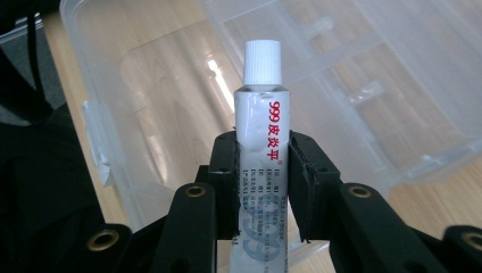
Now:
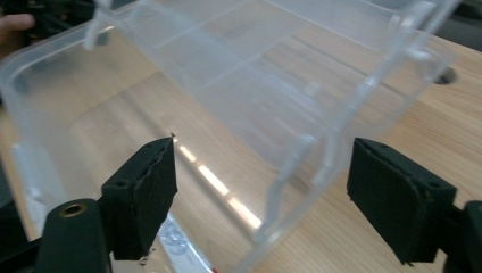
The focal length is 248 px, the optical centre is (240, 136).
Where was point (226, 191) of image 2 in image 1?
hidden
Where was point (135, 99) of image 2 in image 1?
[187, 45]
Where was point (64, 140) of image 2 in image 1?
[115, 74]
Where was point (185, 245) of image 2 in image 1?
hidden
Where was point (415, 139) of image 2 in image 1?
[453, 173]
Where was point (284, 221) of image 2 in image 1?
hidden
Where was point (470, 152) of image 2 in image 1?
out of view
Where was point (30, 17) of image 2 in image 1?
out of view
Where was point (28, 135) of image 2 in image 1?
[94, 91]
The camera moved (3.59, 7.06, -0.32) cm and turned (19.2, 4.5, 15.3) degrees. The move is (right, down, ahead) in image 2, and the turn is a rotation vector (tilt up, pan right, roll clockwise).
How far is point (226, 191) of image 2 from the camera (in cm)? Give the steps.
In image 1: hidden, so can't triangulate
Estimated depth ≈ 26.4 cm
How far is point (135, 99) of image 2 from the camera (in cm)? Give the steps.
In image 1: (187, 45)
Lens distortion: small
With the camera's turn undone = (187, 45) rotated by (-19.2, -4.5, -15.3) degrees = (159, 149)
Parallax in y = 149 - 99 = 50 px
Pixels from centre = 149 - 136 = 13 px
Depth = (focal length * move down - pixels from centre * move ahead) / parallax = (248 * 7.06 - 13 * (-0.32)) / 50 = (1750.88 - (-4.16)) / 50 = 1755.04 / 50 = 35.1 cm
